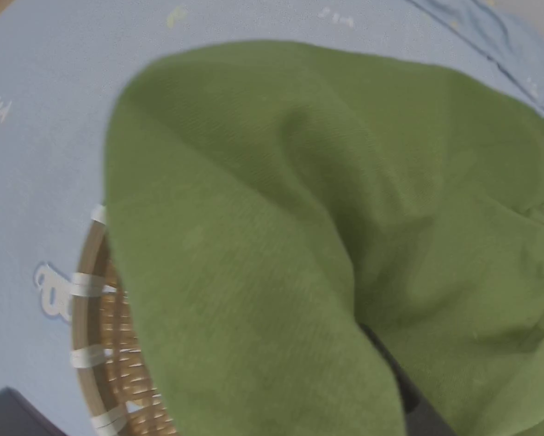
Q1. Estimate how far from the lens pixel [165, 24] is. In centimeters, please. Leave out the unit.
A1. 22.0

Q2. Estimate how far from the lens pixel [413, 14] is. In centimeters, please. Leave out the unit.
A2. 28.2

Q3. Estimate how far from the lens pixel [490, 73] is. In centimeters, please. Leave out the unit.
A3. 27.1

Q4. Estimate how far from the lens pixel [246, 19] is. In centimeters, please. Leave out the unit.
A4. 23.0

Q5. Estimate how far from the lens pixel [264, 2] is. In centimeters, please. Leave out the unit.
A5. 24.3

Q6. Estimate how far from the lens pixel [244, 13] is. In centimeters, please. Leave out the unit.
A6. 23.3

